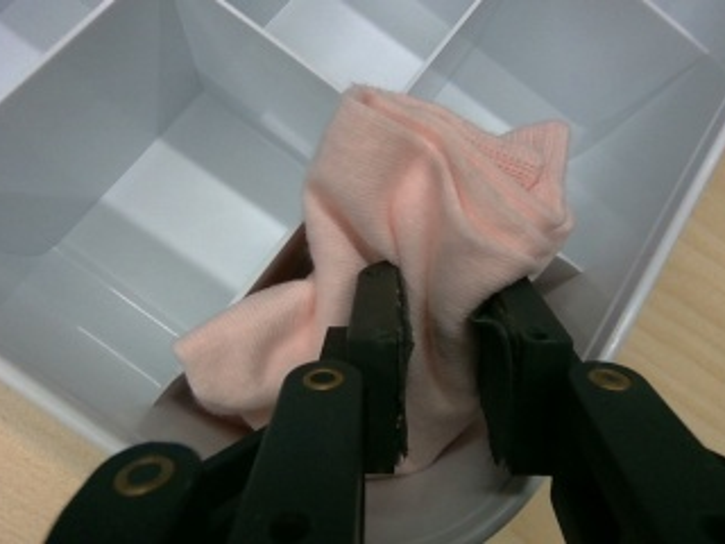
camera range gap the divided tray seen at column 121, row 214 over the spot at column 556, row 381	0.086m
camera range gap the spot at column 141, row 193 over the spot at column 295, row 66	0.038m
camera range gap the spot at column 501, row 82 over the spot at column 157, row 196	0.025m
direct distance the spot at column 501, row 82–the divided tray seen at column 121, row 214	0.140m
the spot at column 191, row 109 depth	0.165m
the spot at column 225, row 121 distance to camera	0.166m
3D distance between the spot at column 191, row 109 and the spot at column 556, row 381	0.145m
